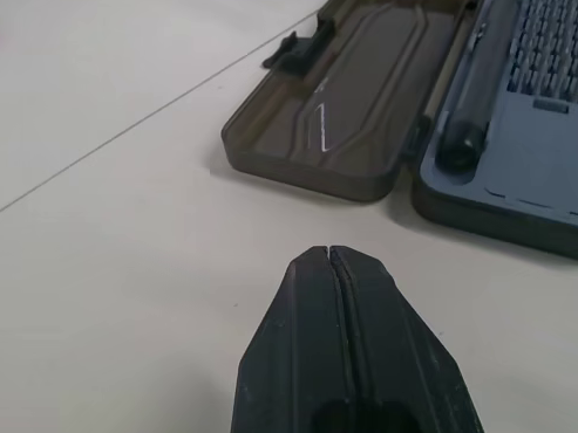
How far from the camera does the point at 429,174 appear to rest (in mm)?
187

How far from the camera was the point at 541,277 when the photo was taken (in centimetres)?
17.6

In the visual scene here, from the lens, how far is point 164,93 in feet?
0.935

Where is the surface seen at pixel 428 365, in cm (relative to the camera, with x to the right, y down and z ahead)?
(1.9, 2.0, 6.3)

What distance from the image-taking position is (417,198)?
19.1cm

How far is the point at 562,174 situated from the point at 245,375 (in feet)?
0.548

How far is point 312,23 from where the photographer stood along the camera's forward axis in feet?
1.066

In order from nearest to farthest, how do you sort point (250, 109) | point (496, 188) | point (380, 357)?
1. point (380, 357)
2. point (496, 188)
3. point (250, 109)

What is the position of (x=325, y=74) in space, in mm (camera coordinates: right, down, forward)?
(20, -80, 265)

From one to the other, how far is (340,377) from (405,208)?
5.98 inches

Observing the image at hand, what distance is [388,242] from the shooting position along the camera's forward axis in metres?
0.195

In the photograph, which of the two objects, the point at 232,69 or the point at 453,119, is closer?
the point at 453,119

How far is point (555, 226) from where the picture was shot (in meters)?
0.170

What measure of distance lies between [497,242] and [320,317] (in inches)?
5.61

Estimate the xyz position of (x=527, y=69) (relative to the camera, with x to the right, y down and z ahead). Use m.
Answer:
(0.113, -0.070, 0.223)

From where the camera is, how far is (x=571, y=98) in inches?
8.46

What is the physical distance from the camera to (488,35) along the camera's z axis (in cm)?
24.1

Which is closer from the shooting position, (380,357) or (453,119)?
(380,357)

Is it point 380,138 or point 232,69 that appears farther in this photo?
point 232,69

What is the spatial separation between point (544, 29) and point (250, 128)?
0.535 feet

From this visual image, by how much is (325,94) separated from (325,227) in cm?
8.5

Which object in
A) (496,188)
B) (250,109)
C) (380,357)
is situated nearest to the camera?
(380,357)

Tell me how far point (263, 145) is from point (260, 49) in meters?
0.111
